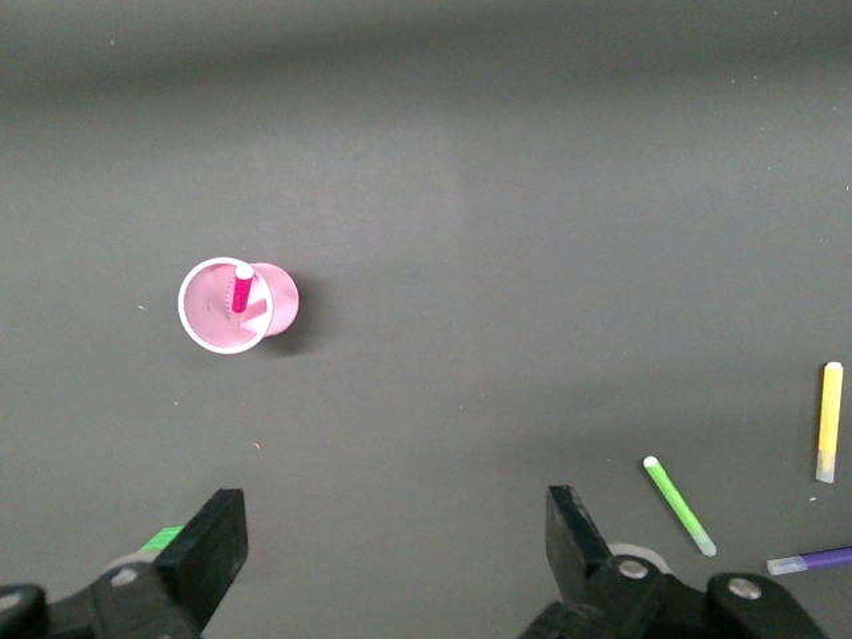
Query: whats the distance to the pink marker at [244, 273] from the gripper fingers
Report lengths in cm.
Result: 35.5 centimetres
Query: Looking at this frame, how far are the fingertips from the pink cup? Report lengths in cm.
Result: 41.8 centimetres
